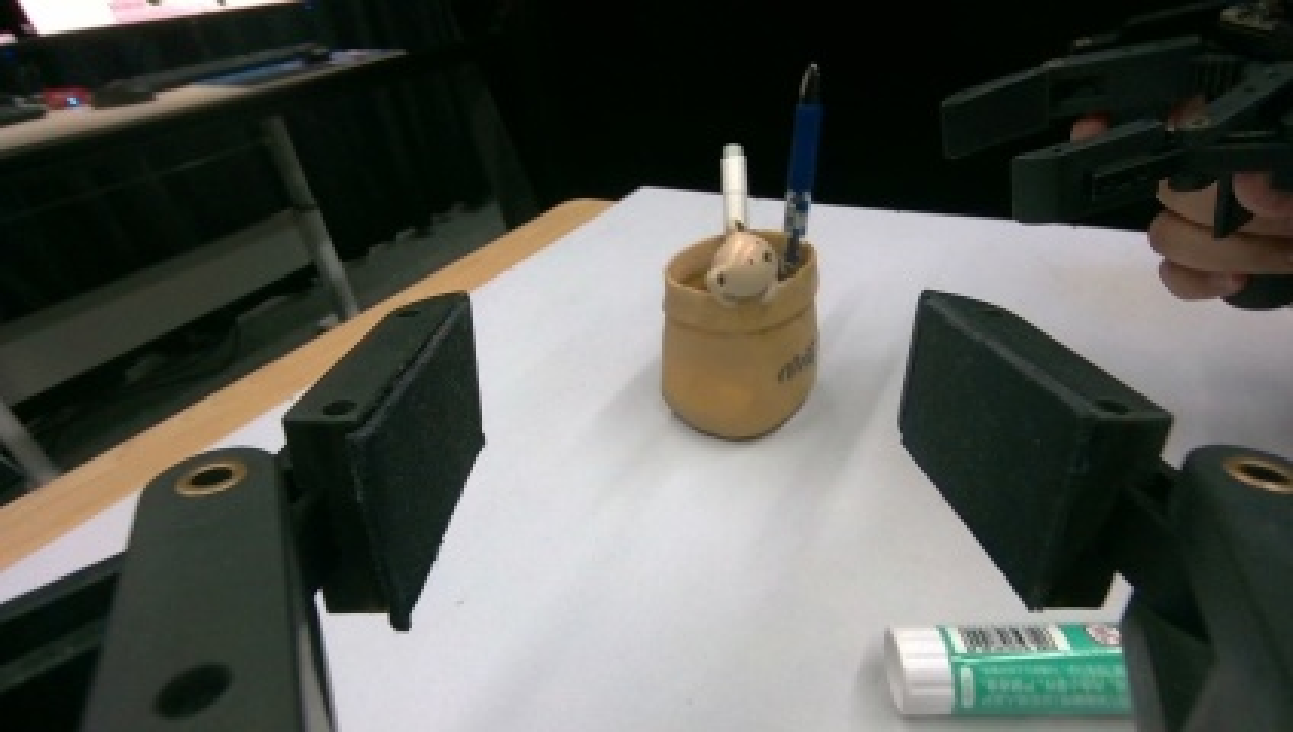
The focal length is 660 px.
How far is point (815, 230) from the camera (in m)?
0.535
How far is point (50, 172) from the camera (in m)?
0.888
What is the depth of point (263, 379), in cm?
46.6
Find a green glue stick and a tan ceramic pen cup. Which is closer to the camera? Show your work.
Green glue stick: pixel (968, 669), depth ≈ 19.1 cm
Tan ceramic pen cup: pixel (739, 358), depth ≈ 30.1 cm
Comparison: 19.1 < 30.1
Closer: green glue stick
